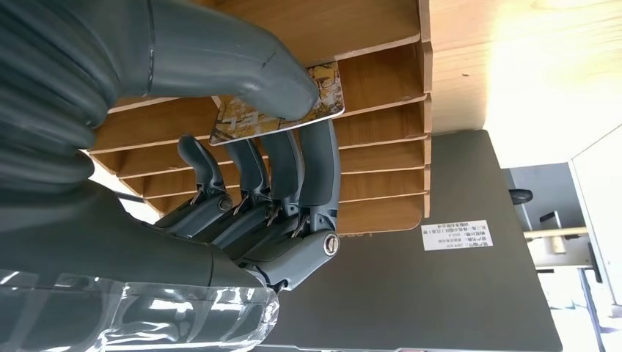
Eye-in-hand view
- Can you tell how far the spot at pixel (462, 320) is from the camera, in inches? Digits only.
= 10.2
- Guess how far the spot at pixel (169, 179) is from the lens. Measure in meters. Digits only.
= 0.220
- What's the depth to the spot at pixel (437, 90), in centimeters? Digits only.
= 28.5
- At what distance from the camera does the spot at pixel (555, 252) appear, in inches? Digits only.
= 88.1
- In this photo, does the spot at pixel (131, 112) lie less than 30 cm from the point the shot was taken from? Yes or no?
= yes
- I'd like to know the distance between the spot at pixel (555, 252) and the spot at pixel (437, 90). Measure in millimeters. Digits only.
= 2621
